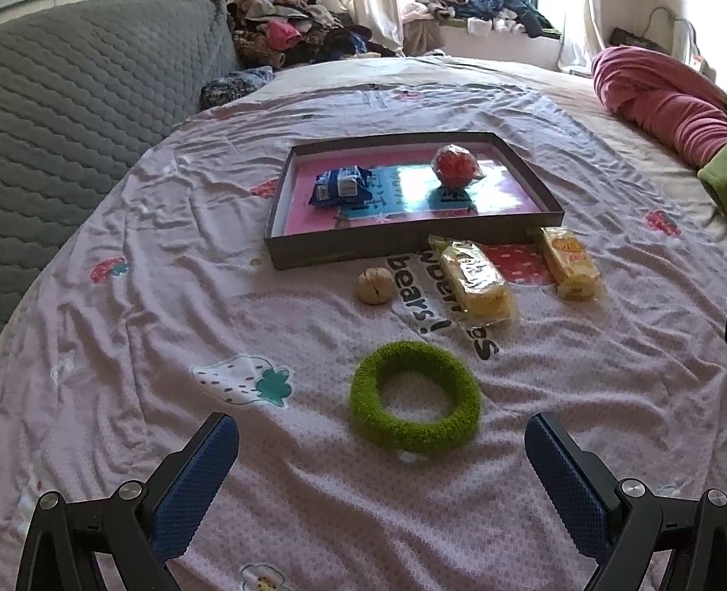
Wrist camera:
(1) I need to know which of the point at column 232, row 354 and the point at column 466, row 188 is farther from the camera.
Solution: the point at column 466, row 188
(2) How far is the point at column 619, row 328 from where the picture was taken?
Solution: 223 mm
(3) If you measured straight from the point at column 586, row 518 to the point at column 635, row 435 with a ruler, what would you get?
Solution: 164 mm
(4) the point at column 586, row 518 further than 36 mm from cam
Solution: yes
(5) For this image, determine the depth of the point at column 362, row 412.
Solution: 190 mm
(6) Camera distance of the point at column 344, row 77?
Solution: 1033 mm
